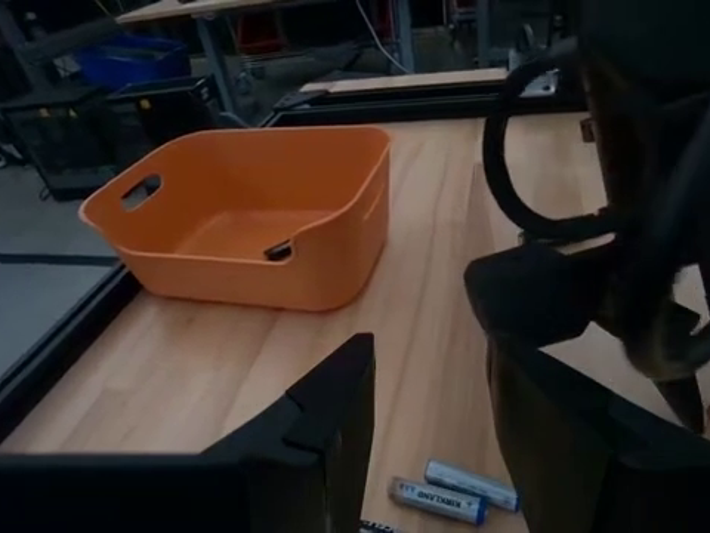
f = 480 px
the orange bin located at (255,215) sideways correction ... Left 5.0 inches.
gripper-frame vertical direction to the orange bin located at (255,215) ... Down.
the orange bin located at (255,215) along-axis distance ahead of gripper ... 13.0 inches.
